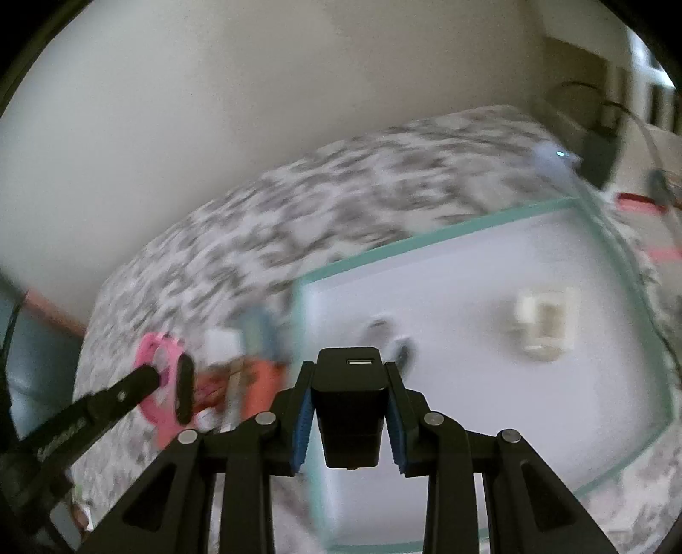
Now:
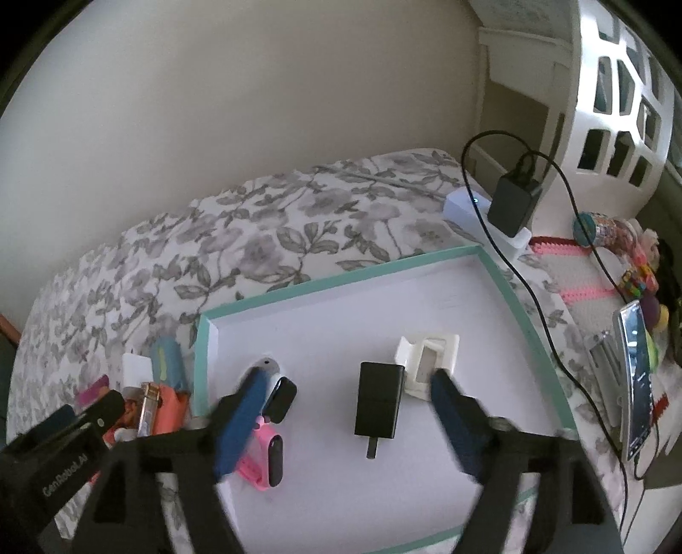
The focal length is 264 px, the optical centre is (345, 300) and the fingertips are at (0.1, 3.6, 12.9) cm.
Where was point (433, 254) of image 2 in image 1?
[533, 206]
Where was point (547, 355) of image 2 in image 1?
[646, 314]
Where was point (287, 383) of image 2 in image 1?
[408, 343]
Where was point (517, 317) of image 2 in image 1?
[617, 273]
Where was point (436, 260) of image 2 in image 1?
[538, 212]
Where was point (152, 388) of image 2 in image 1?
[242, 363]
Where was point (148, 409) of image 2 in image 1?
[237, 386]
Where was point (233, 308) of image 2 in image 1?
[335, 269]
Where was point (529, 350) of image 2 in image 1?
[630, 309]
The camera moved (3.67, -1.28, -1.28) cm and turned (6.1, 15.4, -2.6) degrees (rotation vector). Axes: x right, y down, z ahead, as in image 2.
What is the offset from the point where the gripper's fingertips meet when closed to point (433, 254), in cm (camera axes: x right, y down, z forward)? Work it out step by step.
Same point in image 1: (533, 206)
Lens distortion: too large to triangulate
Depth by eye ≈ 24.2 cm
Right of the camera ≈ 8.5 cm
Down from the camera ≈ -4.5 cm
From the fingertips = (right, down, depth) - fingertips = (8.5, -4.5, 24.2) - (0.1, 3.6, 12.9) = (8.4, -8.1, 11.3) cm
Would closing now pinch that exact spot? no
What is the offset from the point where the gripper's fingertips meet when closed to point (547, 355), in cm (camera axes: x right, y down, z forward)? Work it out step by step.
Same point in image 1: (646, 314)
Lens distortion: too large to triangulate
Depth by eye ≈ 17.1 cm
Right of the camera ≈ 17.0 cm
Down from the camera ≈ 4.6 cm
From the fingertips = (right, down, depth) - fingertips = (17.0, 4.6, 17.1) - (0.1, 3.6, 12.9) = (16.9, 1.0, 4.2) cm
Would closing now pinch that exact spot? no
